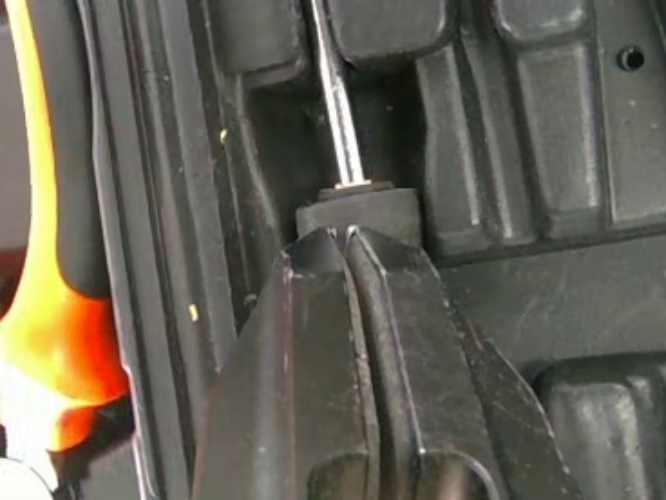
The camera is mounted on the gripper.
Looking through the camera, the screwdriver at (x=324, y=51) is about 106 millimeters away.
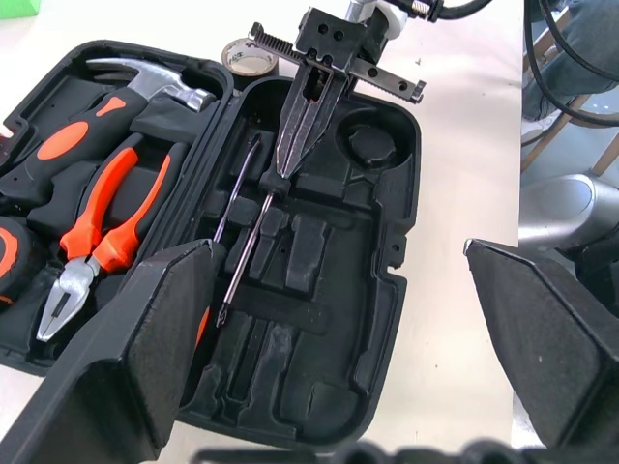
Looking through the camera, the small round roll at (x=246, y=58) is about 315 millimeters away.
